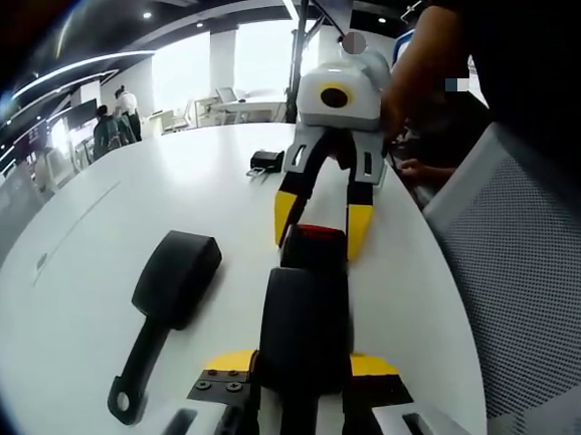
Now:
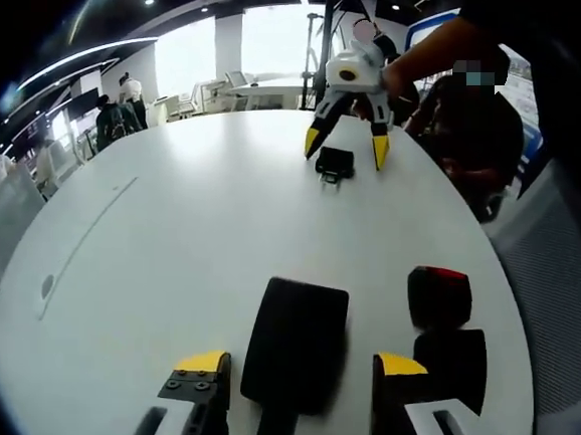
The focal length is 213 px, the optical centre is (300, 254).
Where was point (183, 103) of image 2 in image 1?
[177, 118]
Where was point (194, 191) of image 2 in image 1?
[155, 189]
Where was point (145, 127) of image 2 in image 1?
[139, 139]
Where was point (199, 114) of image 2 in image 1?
[192, 128]
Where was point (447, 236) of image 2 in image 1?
hidden
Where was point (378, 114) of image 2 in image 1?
moved
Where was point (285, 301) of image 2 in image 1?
[171, 244]
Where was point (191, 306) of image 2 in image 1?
[129, 261]
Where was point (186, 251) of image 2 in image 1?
[137, 228]
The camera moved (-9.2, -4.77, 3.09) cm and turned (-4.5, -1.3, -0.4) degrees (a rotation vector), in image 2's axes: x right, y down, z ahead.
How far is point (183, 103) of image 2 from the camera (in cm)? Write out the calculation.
In image 1: (177, 118)
Lens distortion: too large to triangulate
Estimated depth ≈ 250.2 cm
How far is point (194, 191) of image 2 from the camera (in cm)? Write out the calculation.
In image 1: (155, 189)
Lens distortion: too large to triangulate
Estimated depth ≈ 24.4 cm
